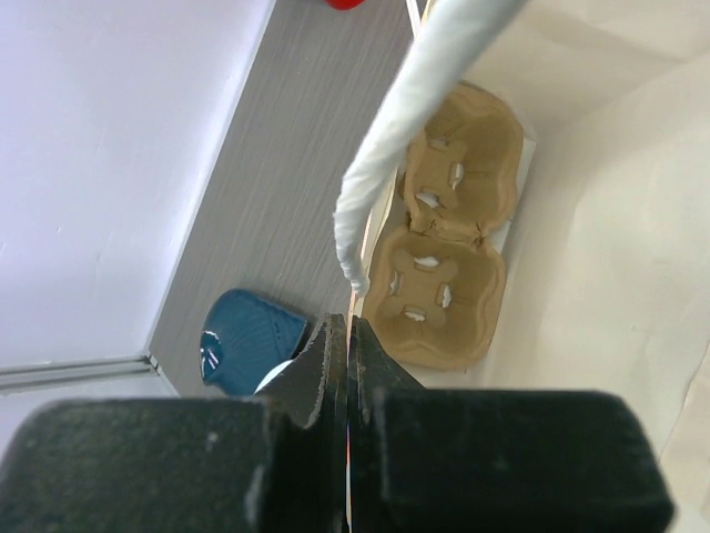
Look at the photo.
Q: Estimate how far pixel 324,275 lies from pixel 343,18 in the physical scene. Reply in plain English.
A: From pixel 343,18 to pixel 324,275 it is 325 mm.
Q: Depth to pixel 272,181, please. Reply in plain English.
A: Relative to the camera, pixel 272,181 sits at a depth of 604 mm.
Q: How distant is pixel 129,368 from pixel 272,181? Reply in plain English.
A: The segment joining pixel 272,181 and pixel 129,368 has a length of 460 mm.
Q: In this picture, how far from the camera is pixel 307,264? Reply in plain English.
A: The z-distance from the camera to pixel 307,264 is 551 mm.
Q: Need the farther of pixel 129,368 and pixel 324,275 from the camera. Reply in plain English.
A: As for pixel 129,368 and pixel 324,275, the farther away is pixel 129,368.
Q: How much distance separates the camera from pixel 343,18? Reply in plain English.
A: In camera coordinates, pixel 343,18 has a depth of 545 mm.
